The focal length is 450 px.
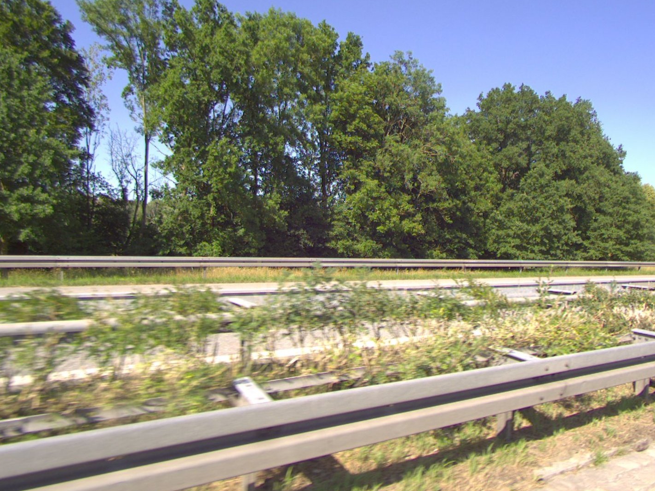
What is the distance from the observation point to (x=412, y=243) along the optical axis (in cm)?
5422

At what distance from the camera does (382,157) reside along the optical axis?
44.0 metres

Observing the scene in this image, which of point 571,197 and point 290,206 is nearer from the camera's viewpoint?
point 290,206

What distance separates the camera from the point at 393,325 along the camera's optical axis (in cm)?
344

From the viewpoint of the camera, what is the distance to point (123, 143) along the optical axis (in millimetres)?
47514

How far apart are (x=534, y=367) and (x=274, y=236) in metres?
39.6

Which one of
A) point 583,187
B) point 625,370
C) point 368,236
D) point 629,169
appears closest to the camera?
point 625,370

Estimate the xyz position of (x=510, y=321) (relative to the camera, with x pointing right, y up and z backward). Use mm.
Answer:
(1502, -600, -3715)

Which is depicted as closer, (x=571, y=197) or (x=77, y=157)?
(x=77, y=157)

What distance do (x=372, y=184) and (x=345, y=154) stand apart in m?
4.88

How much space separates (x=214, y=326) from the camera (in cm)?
300

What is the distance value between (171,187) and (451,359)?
34.8m

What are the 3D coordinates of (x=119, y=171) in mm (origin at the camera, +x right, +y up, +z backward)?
(-19866, 6767, -43296)

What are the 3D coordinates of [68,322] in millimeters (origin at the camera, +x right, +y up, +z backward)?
(-1483, -426, -2590)

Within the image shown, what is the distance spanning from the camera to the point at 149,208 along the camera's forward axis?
44434 millimetres

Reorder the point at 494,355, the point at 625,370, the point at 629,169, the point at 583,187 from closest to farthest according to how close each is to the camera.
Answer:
the point at 494,355, the point at 625,370, the point at 583,187, the point at 629,169

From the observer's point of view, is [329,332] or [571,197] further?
[571,197]

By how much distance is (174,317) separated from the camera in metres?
2.77

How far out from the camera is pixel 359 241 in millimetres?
44442

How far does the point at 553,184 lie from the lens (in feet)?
158

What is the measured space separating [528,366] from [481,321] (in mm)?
1074

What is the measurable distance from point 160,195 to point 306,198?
13.7 metres

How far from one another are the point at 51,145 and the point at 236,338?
2548 cm
